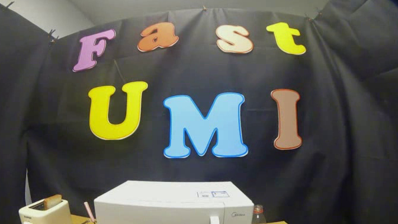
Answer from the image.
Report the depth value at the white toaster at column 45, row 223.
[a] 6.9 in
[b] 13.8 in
b
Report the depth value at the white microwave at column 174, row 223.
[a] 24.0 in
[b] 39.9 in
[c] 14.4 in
c
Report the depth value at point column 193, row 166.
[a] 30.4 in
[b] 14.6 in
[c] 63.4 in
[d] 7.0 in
a
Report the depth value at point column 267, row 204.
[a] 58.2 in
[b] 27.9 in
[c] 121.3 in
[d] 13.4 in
b
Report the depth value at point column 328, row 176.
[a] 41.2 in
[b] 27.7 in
b
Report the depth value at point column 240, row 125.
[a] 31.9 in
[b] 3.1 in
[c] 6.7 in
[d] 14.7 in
a
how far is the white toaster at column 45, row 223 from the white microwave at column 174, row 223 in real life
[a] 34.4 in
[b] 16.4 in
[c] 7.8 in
b
